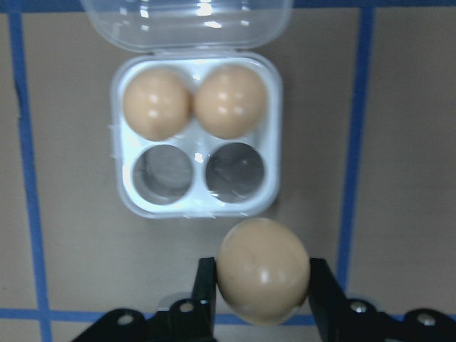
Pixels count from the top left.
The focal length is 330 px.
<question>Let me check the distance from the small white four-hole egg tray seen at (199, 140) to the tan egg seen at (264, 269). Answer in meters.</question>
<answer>0.103 m or so.</answer>
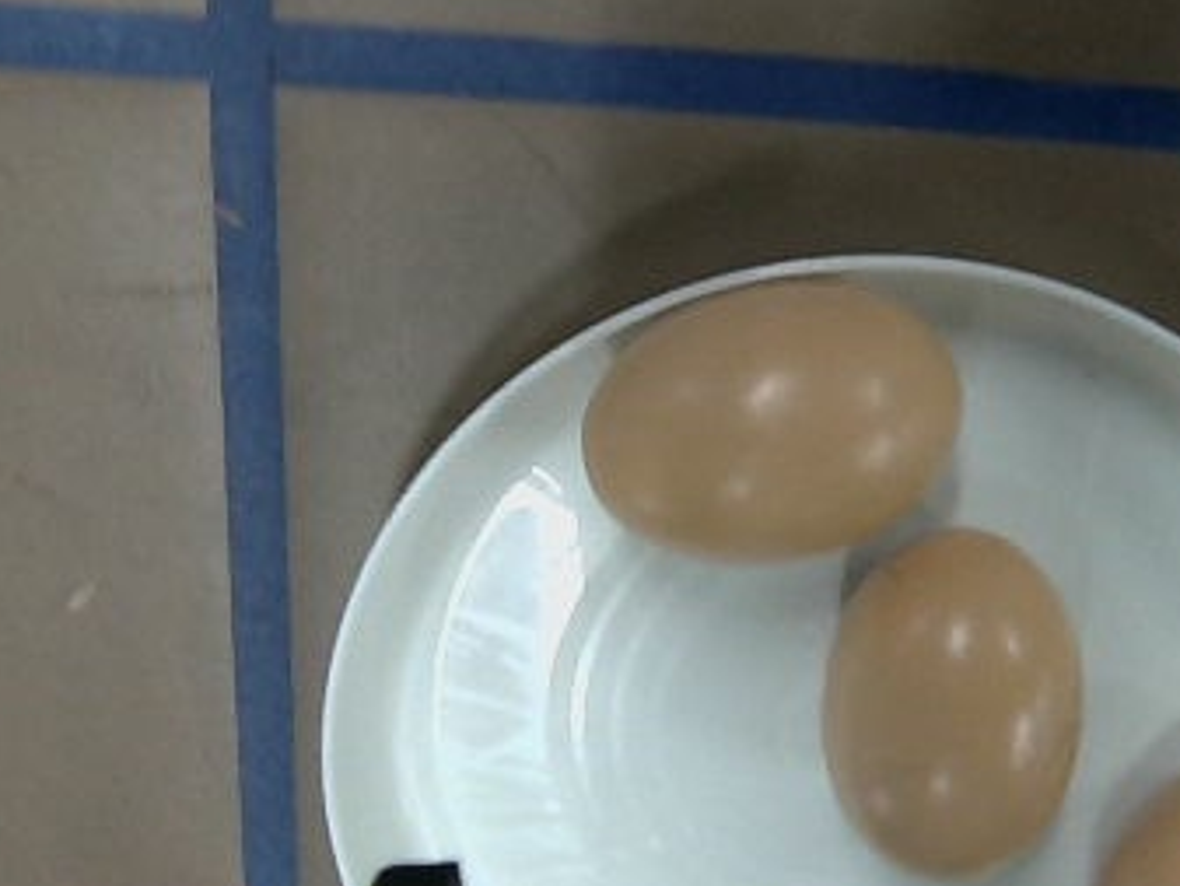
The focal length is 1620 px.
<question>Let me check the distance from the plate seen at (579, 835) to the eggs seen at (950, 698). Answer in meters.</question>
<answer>0.082 m or so.</answer>
